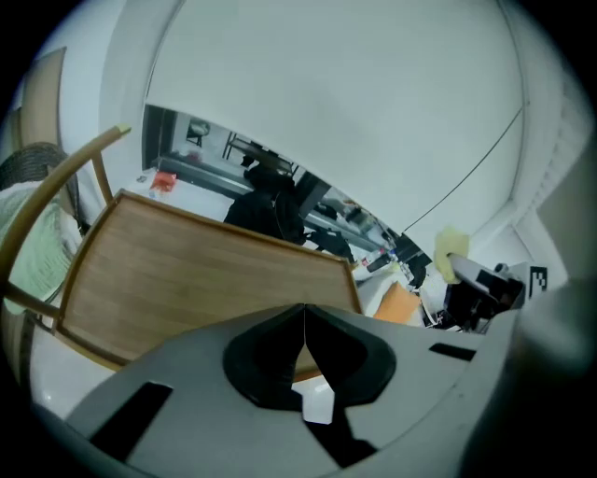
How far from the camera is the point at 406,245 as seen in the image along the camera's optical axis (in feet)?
5.49

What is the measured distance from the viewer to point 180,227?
224mm

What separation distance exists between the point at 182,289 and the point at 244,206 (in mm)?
509

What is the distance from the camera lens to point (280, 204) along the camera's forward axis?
0.70 metres

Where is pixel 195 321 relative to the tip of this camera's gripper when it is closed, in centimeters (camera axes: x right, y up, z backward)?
(-17.1, -7.5, -5.8)

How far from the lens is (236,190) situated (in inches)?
28.07

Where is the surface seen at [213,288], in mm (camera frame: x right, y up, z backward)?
(-151, -87, -211)

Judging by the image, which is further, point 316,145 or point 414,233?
point 414,233

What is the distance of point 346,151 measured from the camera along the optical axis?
1.724 feet

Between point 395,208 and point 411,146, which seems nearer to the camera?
point 411,146

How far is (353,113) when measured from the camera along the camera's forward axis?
0.41 metres

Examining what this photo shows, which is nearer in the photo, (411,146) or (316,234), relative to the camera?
(411,146)

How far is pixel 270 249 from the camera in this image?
324 millimetres

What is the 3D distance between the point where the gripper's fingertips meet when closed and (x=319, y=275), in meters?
0.26

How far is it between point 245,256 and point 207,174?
674 mm

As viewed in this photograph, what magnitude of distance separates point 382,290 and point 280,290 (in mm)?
1012

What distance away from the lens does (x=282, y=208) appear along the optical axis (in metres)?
0.70

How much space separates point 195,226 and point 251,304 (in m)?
0.19

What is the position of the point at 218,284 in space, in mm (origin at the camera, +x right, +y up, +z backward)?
(-146, -81, -221)

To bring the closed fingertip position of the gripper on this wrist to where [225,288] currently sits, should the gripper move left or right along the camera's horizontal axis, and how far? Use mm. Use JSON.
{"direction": "left", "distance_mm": 143}

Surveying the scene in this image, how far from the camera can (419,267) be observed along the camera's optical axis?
1914 millimetres

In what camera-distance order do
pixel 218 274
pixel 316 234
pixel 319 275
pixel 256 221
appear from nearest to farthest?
pixel 218 274 → pixel 319 275 → pixel 256 221 → pixel 316 234

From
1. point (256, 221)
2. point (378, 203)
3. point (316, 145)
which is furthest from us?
point (378, 203)

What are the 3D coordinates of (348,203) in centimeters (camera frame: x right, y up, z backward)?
(49.2, 36.0, -142.3)

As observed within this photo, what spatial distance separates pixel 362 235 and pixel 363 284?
0.54m

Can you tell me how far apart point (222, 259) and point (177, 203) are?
524mm

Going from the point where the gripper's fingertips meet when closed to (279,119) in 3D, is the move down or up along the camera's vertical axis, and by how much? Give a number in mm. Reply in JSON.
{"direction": "up", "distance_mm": 471}
